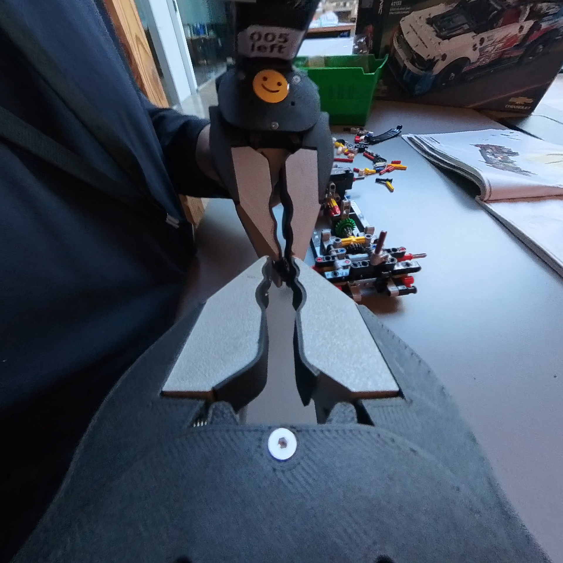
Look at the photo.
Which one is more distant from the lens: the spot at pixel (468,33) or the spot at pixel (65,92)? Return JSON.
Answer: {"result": "spot at pixel (468,33)"}
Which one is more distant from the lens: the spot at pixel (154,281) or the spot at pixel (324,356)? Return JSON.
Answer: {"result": "spot at pixel (154,281)"}
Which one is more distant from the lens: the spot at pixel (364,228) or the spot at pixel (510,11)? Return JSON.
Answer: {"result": "spot at pixel (510,11)"}
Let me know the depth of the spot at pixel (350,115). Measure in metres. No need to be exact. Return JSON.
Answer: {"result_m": 0.54}
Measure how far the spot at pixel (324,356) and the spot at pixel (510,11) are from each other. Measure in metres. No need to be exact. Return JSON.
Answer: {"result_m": 0.83}
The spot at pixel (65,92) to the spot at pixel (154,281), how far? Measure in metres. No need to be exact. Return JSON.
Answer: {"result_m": 0.12}
